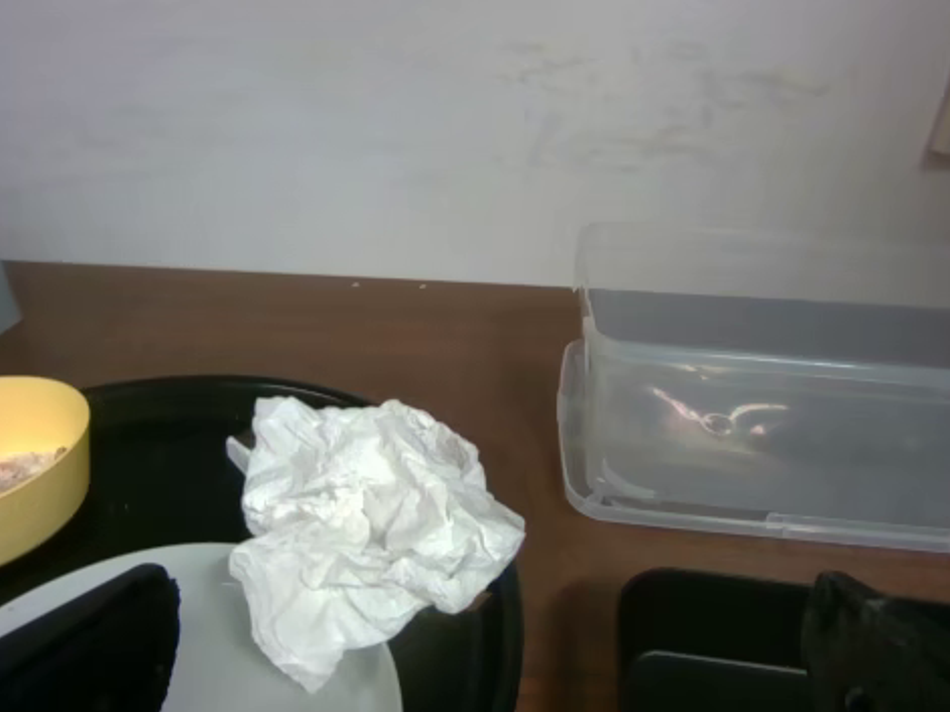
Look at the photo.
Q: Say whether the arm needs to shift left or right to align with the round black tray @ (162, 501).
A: left
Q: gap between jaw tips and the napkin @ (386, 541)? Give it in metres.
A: 0.186
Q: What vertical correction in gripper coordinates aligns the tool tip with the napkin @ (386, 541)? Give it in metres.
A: down by 0.110
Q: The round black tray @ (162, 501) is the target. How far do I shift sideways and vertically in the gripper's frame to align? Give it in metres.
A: left by 0.174 and down by 0.141
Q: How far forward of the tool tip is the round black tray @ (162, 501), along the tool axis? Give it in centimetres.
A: 21.2
